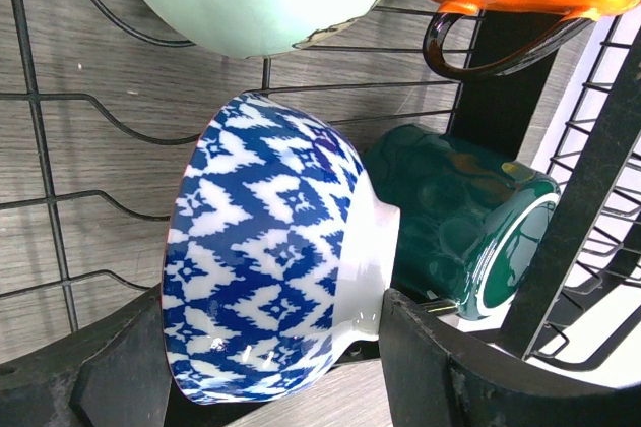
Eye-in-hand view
Question: What's the left-right separation from the fingertips to the dark teal mug? Use millimeters.
Answer: 89 mm to the right

Question: Distance between end-effector fingertips and the blue-patterned bowl located at 282,234? Use millimeters.
Answer: 44 mm

Question: tcp to the dark teal mug along the approach axis, how far
Use millimeters.
Answer: 62 mm

